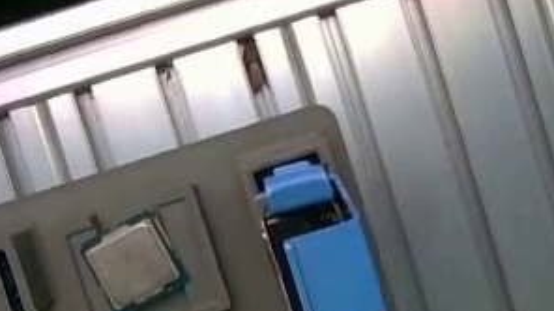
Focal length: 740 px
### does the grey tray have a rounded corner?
Yes, its visible upper corner is rounded.

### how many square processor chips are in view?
Just one

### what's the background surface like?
It's a silvery, ribbed metal-looking surface with a few rusty brown marks.

### Does the processor chip at 133,261 measure less than 5.9 cm from side to side? Yes or no?
Yes.

